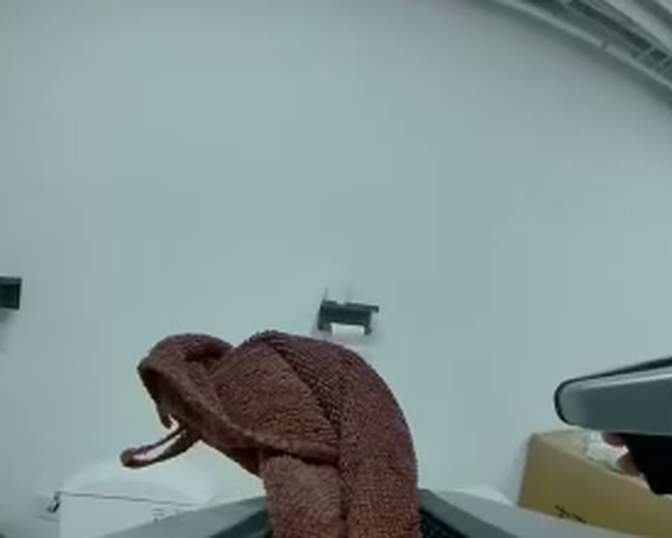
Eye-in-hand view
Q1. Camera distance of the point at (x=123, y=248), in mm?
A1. That's 1054 millimetres.

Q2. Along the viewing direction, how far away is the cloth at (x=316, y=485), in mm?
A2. That's 83 millimetres.

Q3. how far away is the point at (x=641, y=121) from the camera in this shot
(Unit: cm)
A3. Roughly 157.2 centimetres.

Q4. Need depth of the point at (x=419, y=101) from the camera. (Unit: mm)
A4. I'd estimate 1287 millimetres.

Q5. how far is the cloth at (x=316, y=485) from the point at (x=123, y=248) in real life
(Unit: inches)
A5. That's roughly 46.1 inches.

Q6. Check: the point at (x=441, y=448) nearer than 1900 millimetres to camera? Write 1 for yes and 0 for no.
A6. 1

